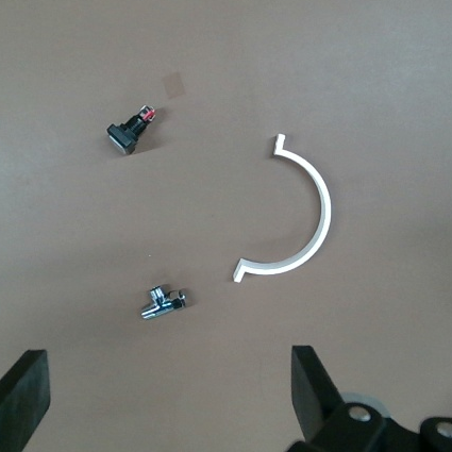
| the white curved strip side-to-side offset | right: 7.0 centimeters |
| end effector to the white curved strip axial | 35.9 centimeters |
